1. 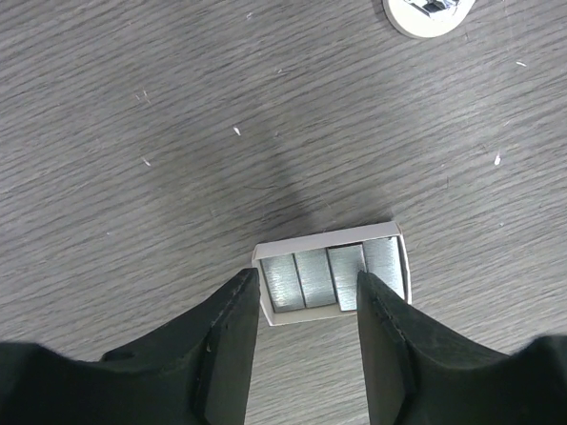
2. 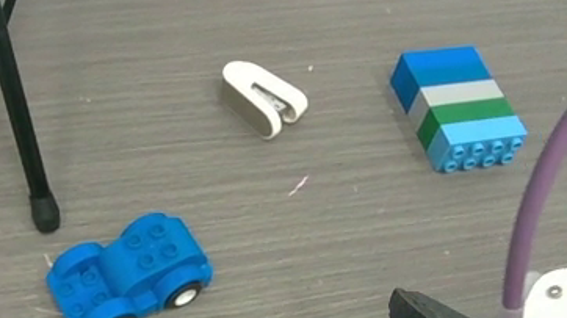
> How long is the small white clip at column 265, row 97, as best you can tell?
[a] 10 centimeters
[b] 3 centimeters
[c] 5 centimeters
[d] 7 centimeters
[d] 7 centimeters
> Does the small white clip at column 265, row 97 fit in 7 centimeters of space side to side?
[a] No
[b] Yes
[b] Yes
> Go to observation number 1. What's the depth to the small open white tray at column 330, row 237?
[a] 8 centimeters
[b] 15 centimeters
[b] 15 centimeters
